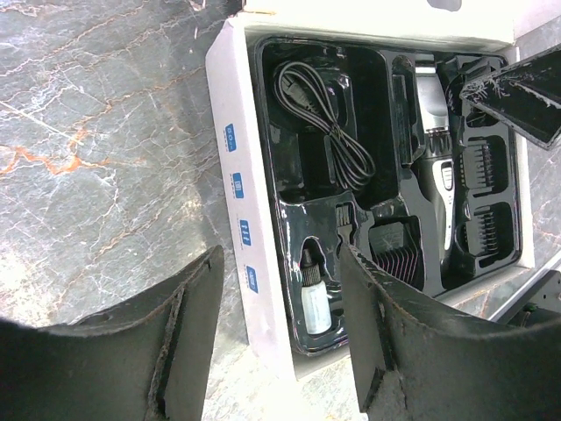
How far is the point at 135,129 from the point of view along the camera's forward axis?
0.210m

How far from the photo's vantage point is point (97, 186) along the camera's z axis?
20.1 centimetres

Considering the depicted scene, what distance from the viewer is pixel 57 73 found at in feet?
0.623

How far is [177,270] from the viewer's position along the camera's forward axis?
224mm

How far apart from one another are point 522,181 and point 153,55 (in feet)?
1.074

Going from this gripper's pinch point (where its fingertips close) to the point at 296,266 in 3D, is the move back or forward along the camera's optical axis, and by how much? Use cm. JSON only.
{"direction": "forward", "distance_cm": 5.2}

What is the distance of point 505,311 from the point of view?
16.08 inches

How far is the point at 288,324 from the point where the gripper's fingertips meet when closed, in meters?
0.071

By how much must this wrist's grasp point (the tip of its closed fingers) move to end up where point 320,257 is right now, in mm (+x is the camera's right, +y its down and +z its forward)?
(23, 10, 64)

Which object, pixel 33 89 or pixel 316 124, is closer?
pixel 33 89

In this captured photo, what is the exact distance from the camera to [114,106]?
204mm

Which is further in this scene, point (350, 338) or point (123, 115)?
point (123, 115)

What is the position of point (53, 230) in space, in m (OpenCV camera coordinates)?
(-0.130, 0.010, 0.191)

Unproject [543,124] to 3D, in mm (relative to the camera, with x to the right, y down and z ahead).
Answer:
(165, -56, 217)

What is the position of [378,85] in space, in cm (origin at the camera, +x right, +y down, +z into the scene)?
(6.6, -9.0, 24.4)

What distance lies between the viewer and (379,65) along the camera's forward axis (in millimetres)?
240

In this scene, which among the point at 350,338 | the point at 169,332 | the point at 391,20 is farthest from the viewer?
the point at 391,20

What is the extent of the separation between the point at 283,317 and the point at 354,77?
17.6cm

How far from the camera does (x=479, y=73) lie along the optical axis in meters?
0.281

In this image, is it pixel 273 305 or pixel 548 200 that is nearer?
pixel 273 305

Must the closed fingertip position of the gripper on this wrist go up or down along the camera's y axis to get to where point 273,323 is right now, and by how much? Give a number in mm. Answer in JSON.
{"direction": "down", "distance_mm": 44}

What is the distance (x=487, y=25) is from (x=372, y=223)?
199 millimetres

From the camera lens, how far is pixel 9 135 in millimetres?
180

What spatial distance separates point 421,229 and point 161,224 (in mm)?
185

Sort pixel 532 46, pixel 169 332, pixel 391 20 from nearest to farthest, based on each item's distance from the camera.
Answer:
pixel 169 332, pixel 391 20, pixel 532 46

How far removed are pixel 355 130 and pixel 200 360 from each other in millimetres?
205

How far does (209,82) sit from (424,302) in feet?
0.637
